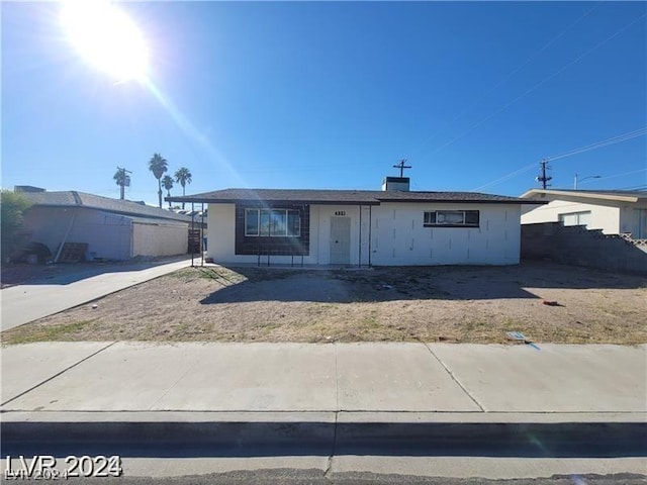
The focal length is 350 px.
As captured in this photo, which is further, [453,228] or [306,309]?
[453,228]

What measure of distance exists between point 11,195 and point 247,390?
18.6 meters

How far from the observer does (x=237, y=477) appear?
8.88 ft

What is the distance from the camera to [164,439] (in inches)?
125

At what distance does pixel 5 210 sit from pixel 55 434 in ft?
57.7

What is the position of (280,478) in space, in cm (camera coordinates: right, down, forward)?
(-33, 184, 269)

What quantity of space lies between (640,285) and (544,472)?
1186 cm

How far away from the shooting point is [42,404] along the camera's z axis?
11.5 ft

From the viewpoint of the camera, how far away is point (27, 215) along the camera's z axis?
60.6 feet

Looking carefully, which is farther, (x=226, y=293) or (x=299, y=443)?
(x=226, y=293)

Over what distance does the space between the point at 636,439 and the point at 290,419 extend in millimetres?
3206

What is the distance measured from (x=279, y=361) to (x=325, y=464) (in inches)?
75.2

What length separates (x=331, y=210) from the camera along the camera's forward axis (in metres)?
15.8

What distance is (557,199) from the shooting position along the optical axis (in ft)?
71.1

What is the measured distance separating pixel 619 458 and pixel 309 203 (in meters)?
12.3

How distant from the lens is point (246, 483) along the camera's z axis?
263cm

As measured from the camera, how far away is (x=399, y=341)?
18.0 feet

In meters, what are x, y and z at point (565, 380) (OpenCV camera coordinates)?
(2.88, 1.64, 4.11)

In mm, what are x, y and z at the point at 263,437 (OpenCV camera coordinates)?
(-553, 1788, 3172)

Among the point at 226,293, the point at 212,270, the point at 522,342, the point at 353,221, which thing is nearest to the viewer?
the point at 522,342

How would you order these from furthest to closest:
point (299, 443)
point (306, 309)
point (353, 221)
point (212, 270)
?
point (353, 221)
point (212, 270)
point (306, 309)
point (299, 443)

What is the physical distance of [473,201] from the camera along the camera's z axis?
15.7 m

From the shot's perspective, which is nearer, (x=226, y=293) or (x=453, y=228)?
(x=226, y=293)
